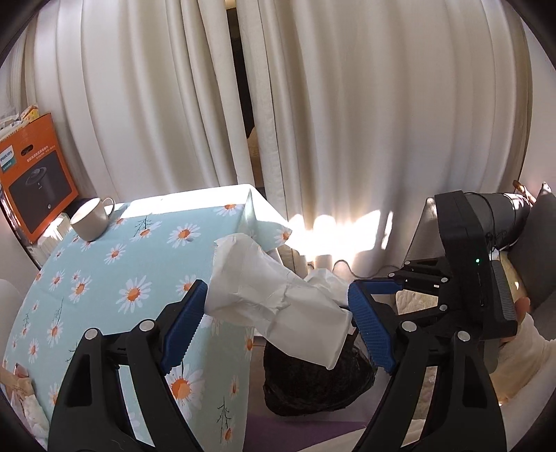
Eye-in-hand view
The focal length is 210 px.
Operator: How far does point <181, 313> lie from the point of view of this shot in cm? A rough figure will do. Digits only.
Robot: 8
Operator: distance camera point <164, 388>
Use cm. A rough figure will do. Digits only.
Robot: 4
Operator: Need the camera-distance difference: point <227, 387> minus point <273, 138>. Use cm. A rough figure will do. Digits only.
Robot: -46
